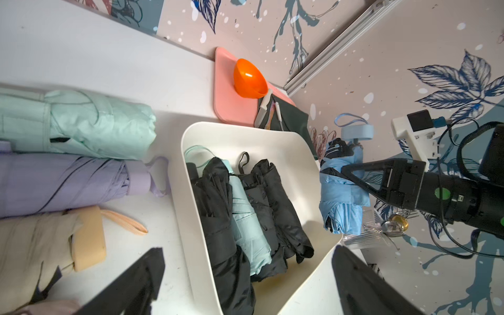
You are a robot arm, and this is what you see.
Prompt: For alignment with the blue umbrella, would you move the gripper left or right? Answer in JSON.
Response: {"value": "right"}

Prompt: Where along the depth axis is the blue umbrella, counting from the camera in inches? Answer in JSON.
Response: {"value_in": 12.2}

